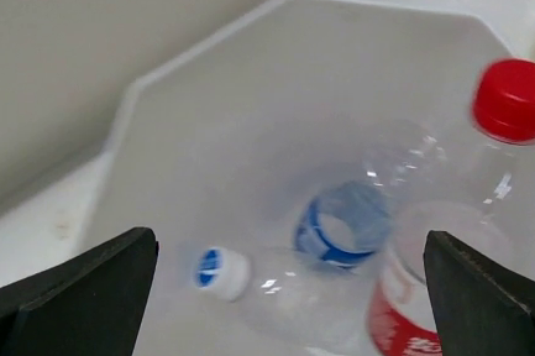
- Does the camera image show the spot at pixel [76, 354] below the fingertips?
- Yes.
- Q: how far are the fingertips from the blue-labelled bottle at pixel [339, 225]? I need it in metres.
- It measures 0.199 m.
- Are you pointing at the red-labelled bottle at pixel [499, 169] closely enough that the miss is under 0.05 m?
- no
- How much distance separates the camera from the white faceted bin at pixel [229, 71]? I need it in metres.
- Maybe 0.235 m.
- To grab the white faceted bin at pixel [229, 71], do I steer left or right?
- That's left.
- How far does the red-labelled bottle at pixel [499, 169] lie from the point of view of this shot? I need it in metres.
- Estimated at 0.226 m.
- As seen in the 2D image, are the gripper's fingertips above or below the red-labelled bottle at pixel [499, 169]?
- The gripper's fingertips appear below the red-labelled bottle at pixel [499, 169] in the 2D image.
